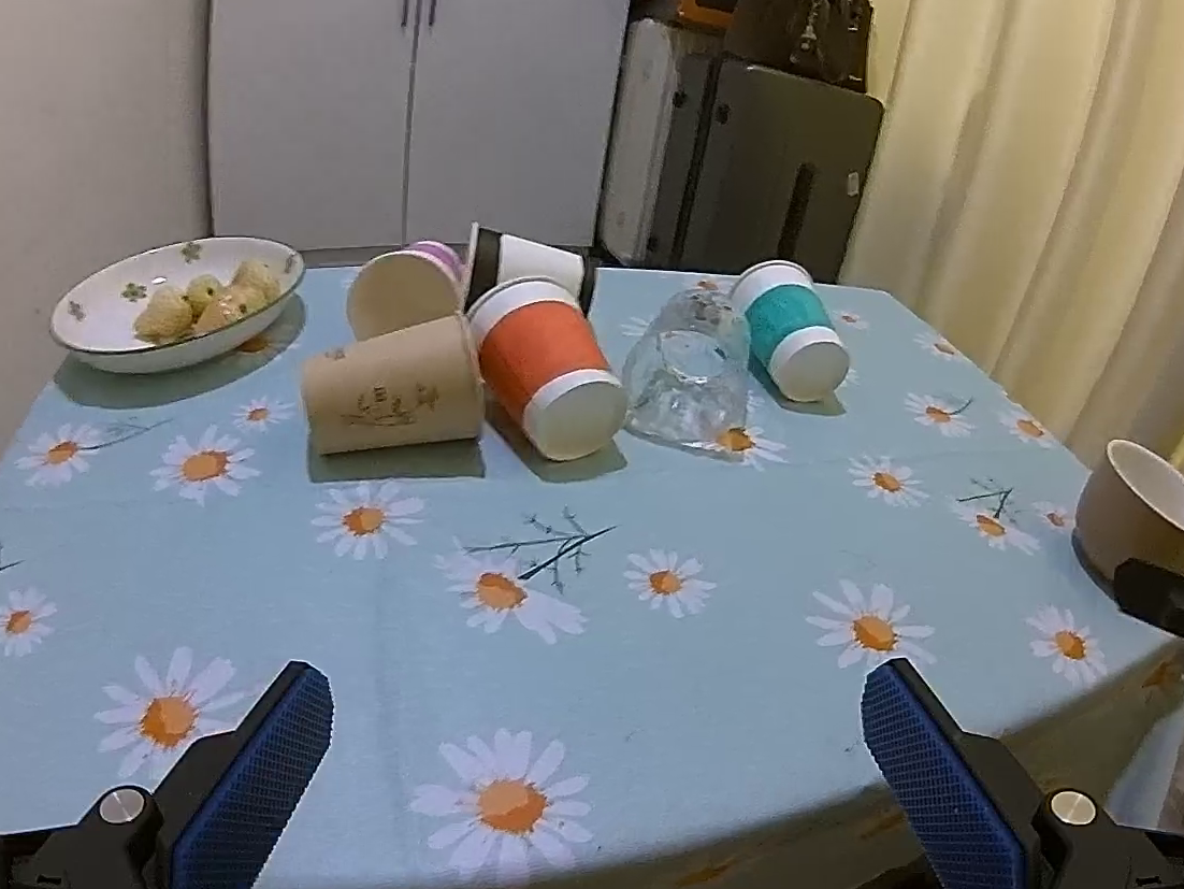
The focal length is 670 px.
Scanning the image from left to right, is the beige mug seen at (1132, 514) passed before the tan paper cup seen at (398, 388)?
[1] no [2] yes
1
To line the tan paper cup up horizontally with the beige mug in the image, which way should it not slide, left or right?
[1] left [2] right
1
